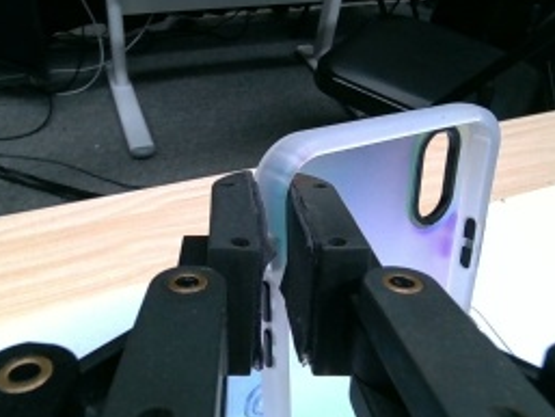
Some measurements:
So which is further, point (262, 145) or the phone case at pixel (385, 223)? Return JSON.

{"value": "point (262, 145)"}

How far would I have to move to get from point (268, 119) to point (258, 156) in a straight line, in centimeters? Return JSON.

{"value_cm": 20.4}

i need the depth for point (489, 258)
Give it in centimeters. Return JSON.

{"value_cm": 28.6}

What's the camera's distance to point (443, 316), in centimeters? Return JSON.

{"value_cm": 6.5}

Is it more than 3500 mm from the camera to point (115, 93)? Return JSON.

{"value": false}

